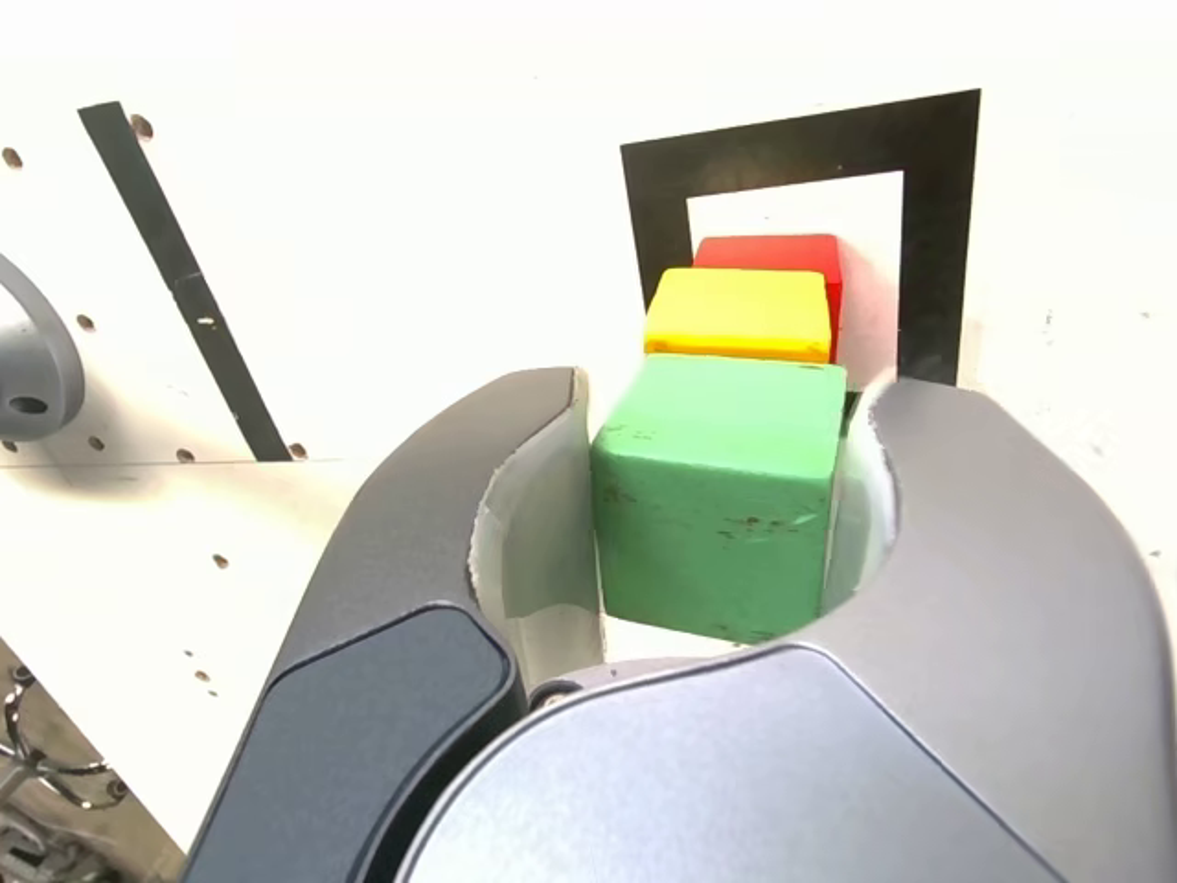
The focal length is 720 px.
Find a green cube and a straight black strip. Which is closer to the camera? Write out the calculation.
Green cube: pixel (714, 519), depth ≈ 11.6 cm
Straight black strip: pixel (173, 278), depth ≈ 28.2 cm
Depths: 11.6 < 28.2
Answer: green cube
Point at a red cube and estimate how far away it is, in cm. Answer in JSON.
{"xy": [784, 254], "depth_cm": 20.7}
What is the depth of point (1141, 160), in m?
0.187
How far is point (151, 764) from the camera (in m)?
0.533
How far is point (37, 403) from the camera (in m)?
0.319
